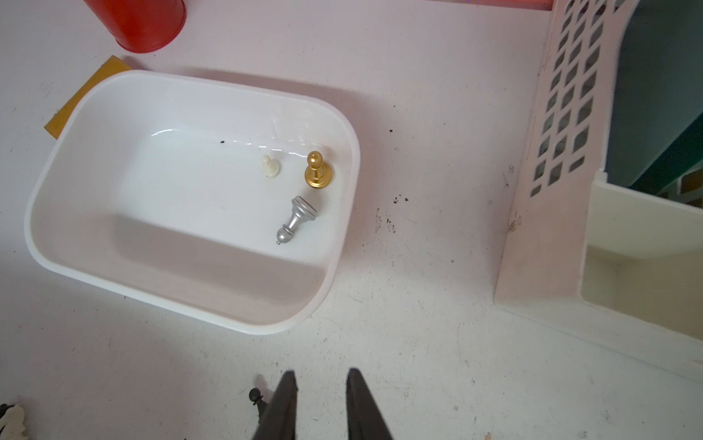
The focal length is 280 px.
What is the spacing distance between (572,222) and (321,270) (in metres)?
0.173

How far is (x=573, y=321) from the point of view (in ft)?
0.633

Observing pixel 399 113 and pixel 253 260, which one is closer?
pixel 253 260

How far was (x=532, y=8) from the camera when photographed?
1.089ft

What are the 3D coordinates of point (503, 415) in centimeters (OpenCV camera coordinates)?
(11.1, 13.5, 21.9)

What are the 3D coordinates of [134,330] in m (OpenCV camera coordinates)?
(-0.195, 0.092, 0.232)

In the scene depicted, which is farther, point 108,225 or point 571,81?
point 108,225

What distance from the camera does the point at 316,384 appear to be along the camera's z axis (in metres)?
0.223

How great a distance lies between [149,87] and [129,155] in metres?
0.073

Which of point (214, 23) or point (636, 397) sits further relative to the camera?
point (214, 23)

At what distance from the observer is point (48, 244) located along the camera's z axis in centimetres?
19.5

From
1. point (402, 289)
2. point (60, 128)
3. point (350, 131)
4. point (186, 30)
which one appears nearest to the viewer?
point (350, 131)

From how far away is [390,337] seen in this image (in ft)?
0.765

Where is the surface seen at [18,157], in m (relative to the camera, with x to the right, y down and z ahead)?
(-0.379, -0.066, 0.282)

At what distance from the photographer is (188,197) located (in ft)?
0.872

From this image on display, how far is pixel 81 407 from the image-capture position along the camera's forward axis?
0.706ft

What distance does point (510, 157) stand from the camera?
276 mm

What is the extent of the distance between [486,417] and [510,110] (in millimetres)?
251

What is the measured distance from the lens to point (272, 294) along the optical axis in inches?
9.51

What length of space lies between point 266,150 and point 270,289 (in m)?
0.128

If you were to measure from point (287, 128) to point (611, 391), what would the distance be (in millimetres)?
317

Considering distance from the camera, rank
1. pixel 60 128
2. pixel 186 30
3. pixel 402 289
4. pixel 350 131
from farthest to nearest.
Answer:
pixel 186 30
pixel 60 128
pixel 402 289
pixel 350 131

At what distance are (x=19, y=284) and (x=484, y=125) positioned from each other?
476mm
